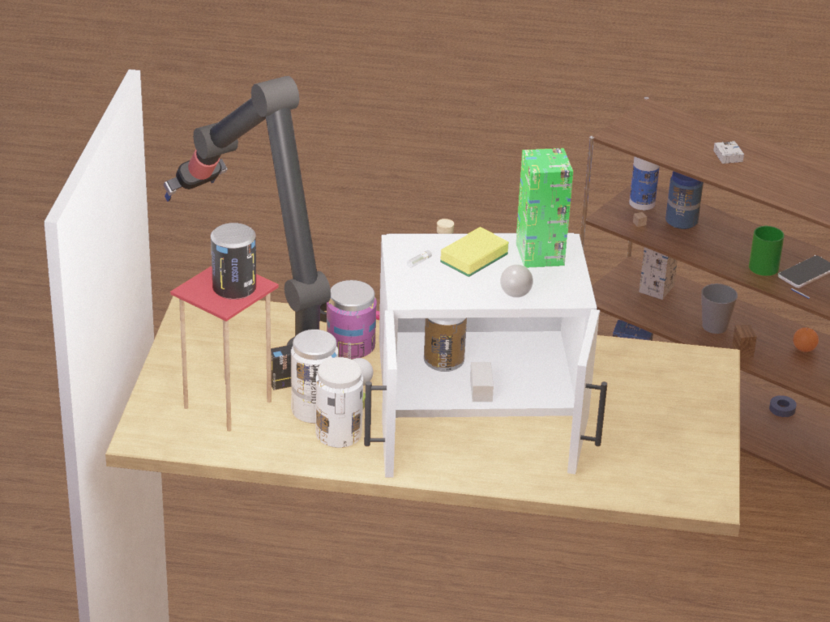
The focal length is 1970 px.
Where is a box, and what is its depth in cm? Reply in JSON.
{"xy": [544, 207], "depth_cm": 336.8}
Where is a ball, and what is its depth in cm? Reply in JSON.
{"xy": [516, 280], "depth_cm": 331.9}
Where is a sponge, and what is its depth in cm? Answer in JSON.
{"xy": [474, 252], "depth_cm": 341.9}
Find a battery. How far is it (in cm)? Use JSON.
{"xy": [419, 258], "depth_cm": 342.6}
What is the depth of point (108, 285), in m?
3.434
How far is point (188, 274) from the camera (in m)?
5.482
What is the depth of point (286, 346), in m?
3.488
